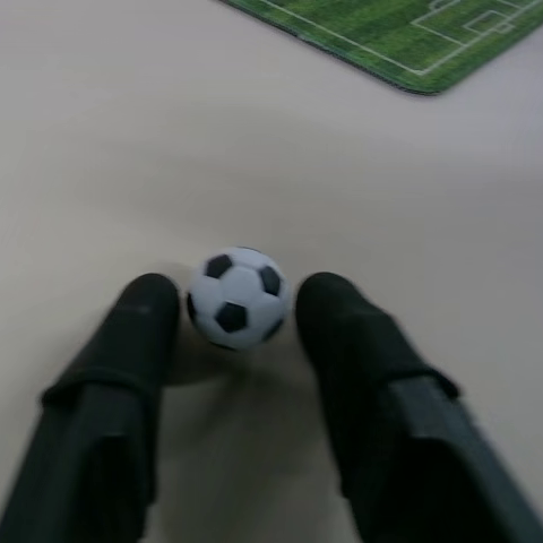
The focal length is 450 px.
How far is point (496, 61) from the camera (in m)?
0.203
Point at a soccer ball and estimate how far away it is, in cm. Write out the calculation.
Pixel: (236, 298)
Opposite edges: (194, 326), (280, 273)
Apparent size = sqrt((280 - 194)^2 + (326 - 273)^2) = 101 px
Physical size ≈ 2.2 cm
Depth = focal length * physical size / apparent size = 450 * 2.2 / 101 = 9.8 cm
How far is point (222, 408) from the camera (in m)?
0.089
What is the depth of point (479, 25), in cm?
22.0
